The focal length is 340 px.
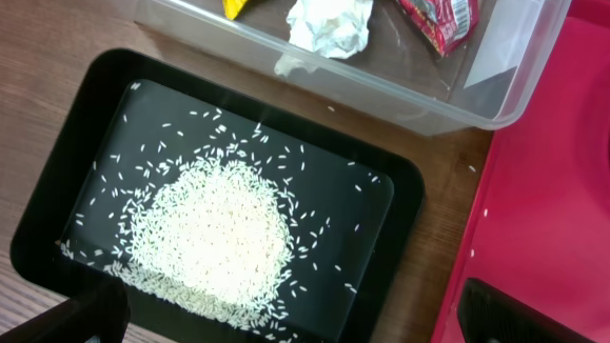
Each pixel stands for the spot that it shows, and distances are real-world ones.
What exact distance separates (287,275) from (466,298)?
20.5 cm

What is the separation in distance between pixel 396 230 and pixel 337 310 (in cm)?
8.3

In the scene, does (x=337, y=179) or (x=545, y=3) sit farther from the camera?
(x=337, y=179)

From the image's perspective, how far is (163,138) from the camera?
0.931ft

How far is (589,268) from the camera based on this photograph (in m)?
0.296

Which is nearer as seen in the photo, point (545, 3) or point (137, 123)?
point (545, 3)

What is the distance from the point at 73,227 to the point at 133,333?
0.100 m

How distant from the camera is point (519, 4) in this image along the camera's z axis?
241 mm

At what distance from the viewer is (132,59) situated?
0.261 m

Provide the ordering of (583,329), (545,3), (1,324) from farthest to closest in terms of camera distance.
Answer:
1. (583,329)
2. (1,324)
3. (545,3)

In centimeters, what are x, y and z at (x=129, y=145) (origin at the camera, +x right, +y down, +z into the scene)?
(-14.7, -2.2, 28.2)

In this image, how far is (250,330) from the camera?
0.278 m

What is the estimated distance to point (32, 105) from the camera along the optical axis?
284 millimetres

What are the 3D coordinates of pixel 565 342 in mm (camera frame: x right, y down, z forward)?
(46, 30, 61)

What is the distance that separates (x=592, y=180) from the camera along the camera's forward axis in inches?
11.88

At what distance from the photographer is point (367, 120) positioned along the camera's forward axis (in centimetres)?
29.8

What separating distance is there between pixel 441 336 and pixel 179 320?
21.8 cm
